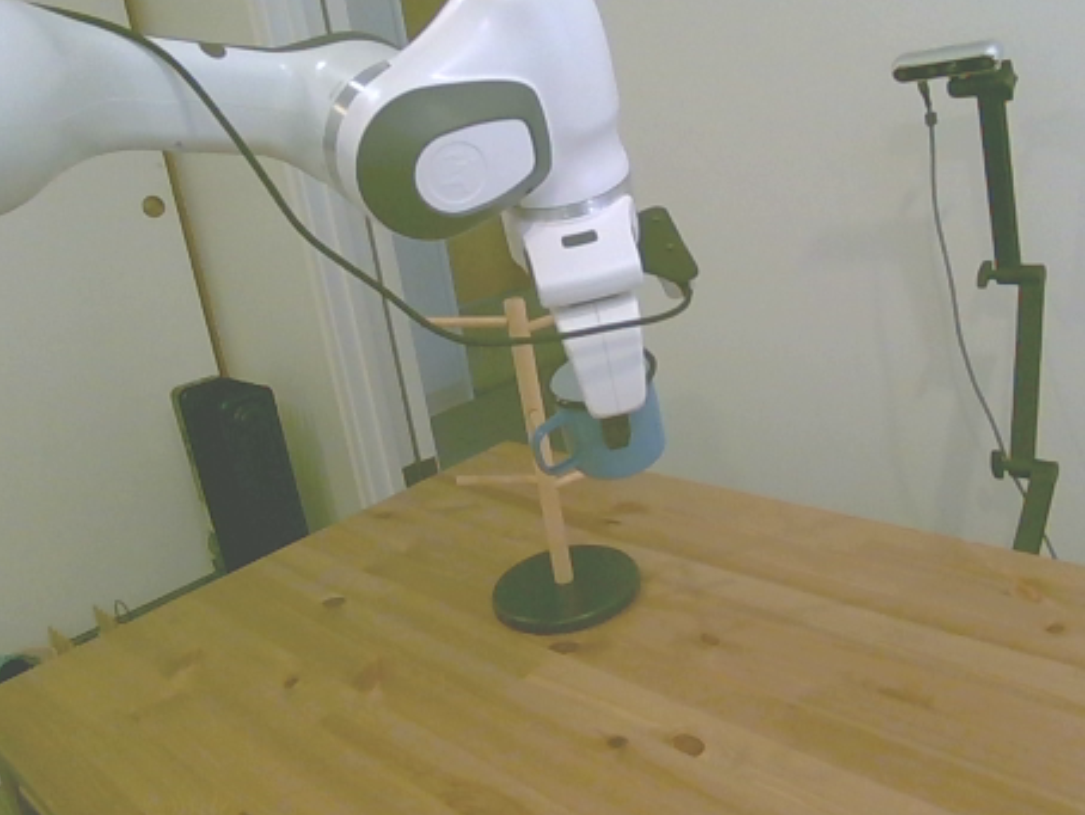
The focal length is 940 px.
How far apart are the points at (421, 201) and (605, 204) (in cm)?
12.3
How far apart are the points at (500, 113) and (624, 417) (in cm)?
27.1
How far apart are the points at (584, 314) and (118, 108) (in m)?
0.27
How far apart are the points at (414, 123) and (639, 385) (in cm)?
20.3
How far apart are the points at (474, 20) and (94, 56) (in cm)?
18.6
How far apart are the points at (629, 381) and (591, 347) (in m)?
0.03
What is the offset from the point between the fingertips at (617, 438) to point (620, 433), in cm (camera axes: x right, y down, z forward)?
0.2, -0.5, -1.3
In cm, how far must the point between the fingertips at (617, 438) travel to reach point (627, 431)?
1.7
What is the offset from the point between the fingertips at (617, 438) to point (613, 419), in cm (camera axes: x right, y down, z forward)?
-0.3, -1.7, -2.5
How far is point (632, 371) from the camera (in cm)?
57.0
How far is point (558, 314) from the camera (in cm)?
55.9
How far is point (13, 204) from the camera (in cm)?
41.7
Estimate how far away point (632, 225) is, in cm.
57.9
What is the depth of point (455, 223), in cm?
51.2
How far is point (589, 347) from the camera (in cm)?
55.8
